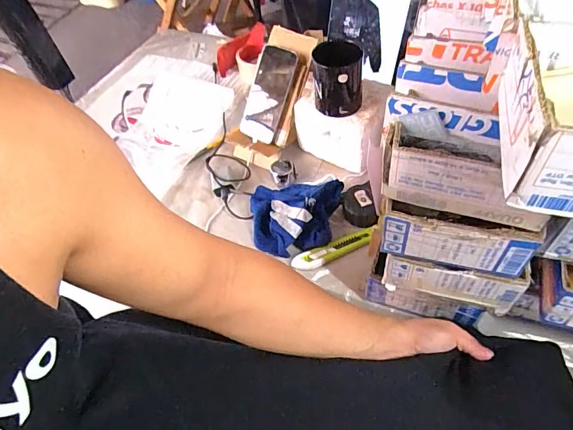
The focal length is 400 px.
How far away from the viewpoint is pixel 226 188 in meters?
0.746

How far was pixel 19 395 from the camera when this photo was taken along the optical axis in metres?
0.238

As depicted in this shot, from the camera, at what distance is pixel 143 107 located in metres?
0.978

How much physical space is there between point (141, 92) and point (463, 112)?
86.5 cm

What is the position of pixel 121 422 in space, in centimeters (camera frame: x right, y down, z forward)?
(-15.2, 19.2, 38.3)

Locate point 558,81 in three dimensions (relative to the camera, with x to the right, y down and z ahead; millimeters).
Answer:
(227, -112, 319)

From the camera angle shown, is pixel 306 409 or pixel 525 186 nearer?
pixel 525 186

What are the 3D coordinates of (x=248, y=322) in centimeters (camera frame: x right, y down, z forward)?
(-3.7, 10.7, 40.3)

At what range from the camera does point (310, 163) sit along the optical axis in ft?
2.627

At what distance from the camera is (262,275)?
0.397 metres

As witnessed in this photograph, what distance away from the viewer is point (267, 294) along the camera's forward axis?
39.7 cm

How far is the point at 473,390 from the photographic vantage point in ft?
1.349

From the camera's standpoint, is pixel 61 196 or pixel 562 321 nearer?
pixel 61 196

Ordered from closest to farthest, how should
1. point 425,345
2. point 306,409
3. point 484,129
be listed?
point 484,129 → point 306,409 → point 425,345

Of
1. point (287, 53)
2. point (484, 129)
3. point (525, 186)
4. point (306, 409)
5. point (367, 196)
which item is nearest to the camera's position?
point (525, 186)

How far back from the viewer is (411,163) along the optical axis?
1.141ft

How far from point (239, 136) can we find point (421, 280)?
494mm

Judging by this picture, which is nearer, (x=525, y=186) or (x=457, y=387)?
(x=525, y=186)

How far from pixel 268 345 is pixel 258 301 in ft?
0.190

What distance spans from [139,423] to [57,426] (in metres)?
0.068

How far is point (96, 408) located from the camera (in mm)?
384

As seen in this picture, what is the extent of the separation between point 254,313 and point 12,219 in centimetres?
24.1

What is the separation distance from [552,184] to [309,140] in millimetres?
547
